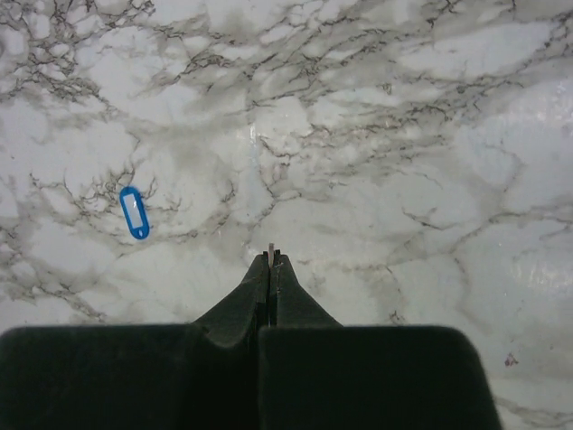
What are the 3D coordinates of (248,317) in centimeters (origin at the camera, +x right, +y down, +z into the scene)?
(-0.9, 2.4, 8.4)

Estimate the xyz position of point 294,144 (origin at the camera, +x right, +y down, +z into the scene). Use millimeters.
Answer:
(5, -49, 250)

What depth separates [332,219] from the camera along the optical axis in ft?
0.809

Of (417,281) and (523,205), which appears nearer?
(523,205)

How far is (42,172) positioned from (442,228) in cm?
38.0

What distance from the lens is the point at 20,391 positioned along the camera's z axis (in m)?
0.030

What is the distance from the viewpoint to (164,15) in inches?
10.88

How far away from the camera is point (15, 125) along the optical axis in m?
0.369

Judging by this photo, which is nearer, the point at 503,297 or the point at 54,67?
the point at 503,297

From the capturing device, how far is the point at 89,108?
0.323 metres

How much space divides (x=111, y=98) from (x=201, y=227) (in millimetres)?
141

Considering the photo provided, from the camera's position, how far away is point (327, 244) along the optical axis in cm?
25.1

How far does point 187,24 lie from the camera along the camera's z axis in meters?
0.269

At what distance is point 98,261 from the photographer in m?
0.349

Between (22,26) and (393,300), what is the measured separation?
1.376 ft

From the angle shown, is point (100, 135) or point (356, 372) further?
point (100, 135)

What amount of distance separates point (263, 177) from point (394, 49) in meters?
0.121
